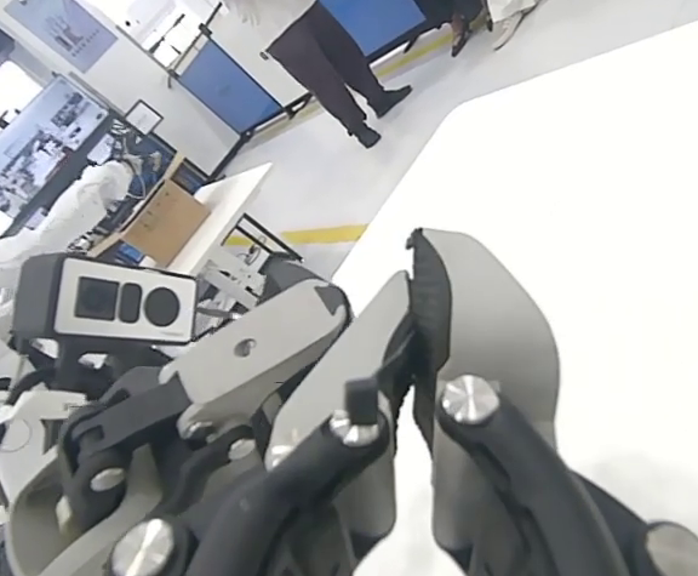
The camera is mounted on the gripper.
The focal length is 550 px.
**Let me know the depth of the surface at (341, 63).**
280.6 centimetres.

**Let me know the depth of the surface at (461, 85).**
251.7 centimetres.

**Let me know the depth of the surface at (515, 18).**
239.7 centimetres.

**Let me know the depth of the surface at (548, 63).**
198.9 centimetres.

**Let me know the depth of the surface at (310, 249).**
279.1 centimetres.

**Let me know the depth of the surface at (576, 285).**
34.6 centimetres.

